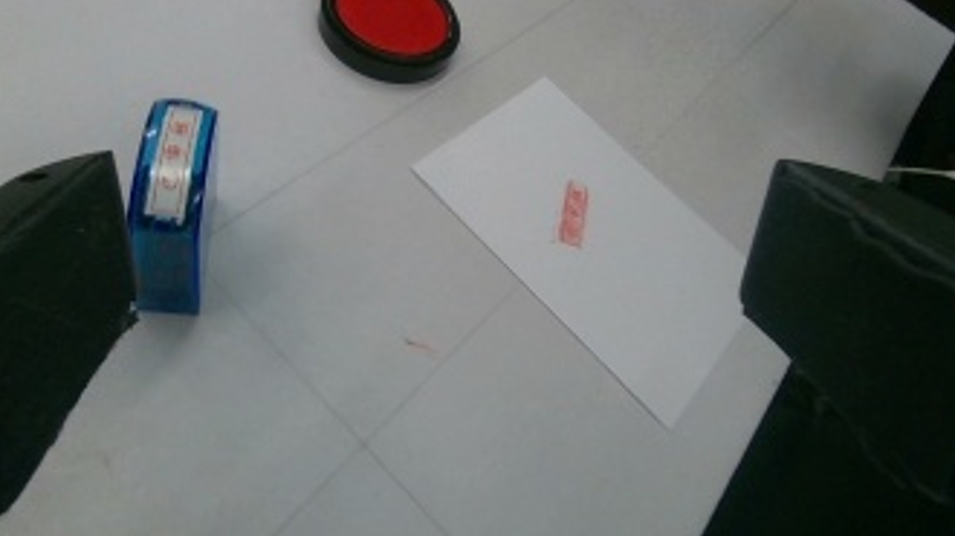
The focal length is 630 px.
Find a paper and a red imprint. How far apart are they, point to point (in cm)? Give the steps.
Paper: at (623, 262), depth: about 27.4 cm
Red imprint: at (574, 215), depth: about 27.9 cm
Offset across the image: about 2.9 cm
Depth offset = 27.9 - 27.4 = 0.5 cm
Distance = sqrt(offset across the image^2 + depth offset^2) = sqrt(2.9^2 + 0.5^2) = 2.9 cm
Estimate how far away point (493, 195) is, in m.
0.272
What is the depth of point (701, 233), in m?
0.297
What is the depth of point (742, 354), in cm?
26.7
